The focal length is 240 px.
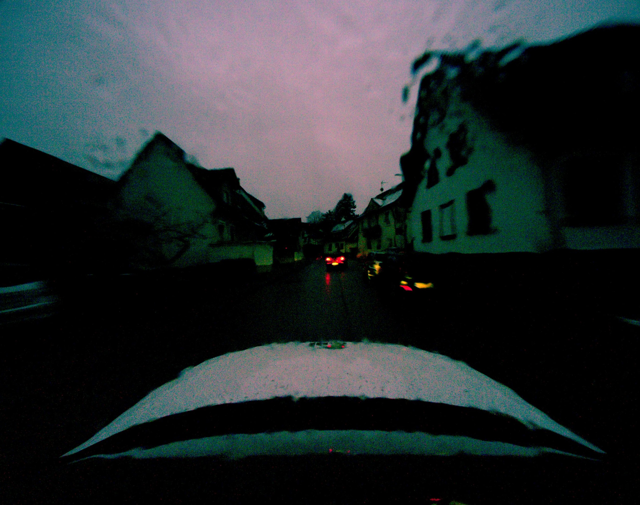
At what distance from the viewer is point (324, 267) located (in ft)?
65.0

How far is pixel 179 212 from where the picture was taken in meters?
16.1

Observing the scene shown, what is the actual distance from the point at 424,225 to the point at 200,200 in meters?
14.5

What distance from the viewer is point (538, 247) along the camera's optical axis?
624 centimetres

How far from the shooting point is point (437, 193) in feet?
38.5

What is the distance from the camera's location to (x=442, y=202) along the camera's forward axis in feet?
36.8

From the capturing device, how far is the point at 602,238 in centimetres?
618

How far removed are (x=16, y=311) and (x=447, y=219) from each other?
509 inches

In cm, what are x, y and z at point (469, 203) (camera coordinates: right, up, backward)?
(551, 179, -911)

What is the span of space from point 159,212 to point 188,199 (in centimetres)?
213

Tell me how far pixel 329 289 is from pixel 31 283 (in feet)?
25.5

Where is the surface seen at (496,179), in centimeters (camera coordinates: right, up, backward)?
(547, 225, -762)

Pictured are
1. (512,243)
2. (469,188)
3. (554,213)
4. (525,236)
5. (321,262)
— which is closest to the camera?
(554,213)

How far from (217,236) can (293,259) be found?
53.6 ft

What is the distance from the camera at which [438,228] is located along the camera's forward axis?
11.8 m

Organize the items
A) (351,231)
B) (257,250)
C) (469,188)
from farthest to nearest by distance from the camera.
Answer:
(351,231), (257,250), (469,188)

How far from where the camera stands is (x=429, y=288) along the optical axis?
7.27 m

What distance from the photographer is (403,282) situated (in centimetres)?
736

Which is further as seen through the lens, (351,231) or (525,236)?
(351,231)

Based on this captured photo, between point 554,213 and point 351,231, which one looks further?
point 351,231

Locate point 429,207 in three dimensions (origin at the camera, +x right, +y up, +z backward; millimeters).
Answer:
(5550, 2304, -12713)

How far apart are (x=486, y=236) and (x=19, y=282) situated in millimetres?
11559
